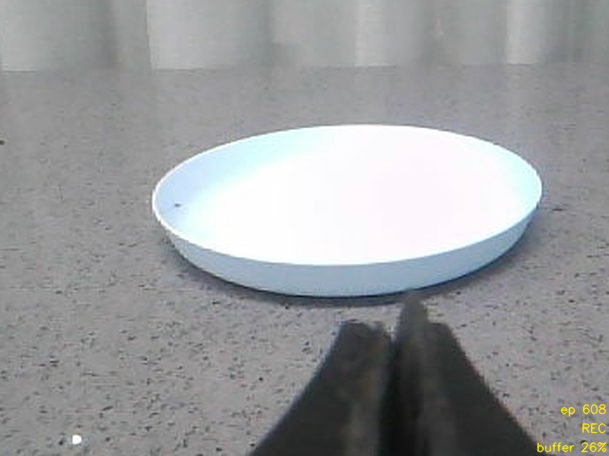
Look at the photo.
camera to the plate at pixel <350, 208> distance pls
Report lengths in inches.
17.0

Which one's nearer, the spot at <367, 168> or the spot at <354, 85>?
spot at <367, 168>

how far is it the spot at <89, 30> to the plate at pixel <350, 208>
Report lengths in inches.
17.0

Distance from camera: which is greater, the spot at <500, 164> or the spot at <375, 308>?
spot at <500, 164>

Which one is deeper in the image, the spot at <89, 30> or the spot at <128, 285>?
spot at <89, 30>

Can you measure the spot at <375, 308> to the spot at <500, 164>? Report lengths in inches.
5.4

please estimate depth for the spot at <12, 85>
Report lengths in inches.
28.6

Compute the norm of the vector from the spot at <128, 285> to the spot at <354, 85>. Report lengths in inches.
14.2

